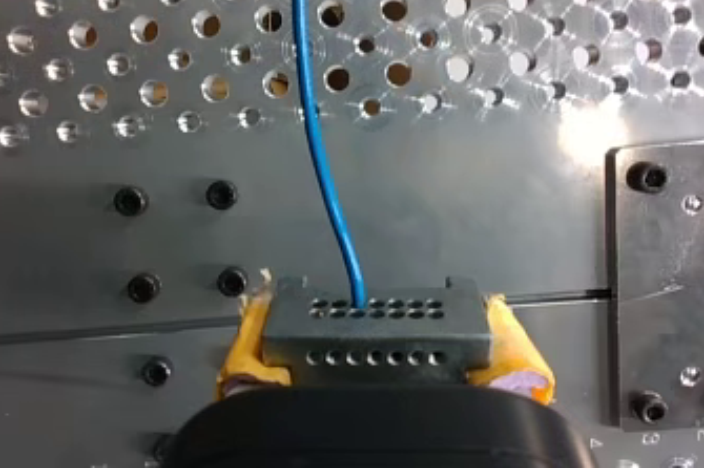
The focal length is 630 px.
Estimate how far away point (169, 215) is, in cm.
21.4
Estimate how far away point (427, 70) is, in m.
0.205
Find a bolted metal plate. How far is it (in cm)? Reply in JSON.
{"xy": [684, 280], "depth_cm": 21.3}
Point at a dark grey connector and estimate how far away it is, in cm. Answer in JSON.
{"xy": [377, 317], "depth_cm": 11.6}
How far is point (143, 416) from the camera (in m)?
0.228
